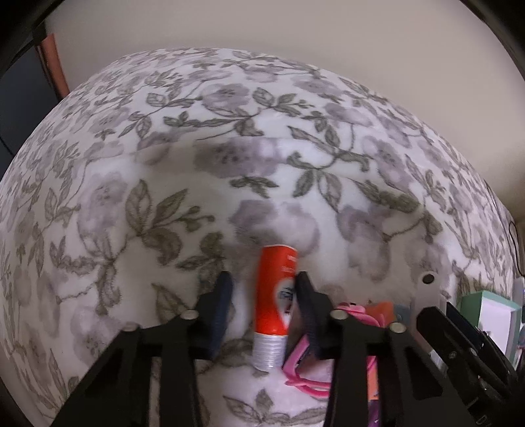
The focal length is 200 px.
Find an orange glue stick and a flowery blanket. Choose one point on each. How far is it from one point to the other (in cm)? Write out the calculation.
Orange glue stick: pixel (278, 266), depth ≈ 11.2 cm
Flowery blanket: pixel (183, 160), depth ≈ 15.4 cm
Gap across the image ≈ 10.8 cm
Depth gap = 15.4 - 11.2 = 4.2 cm
Total distance = sqrt(gap across the image^2 + depth gap^2) = sqrt(10.8^2 + 4.2^2) = 11.6 cm
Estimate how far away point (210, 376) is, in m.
0.10
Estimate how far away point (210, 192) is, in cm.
15.0
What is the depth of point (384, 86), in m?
0.25
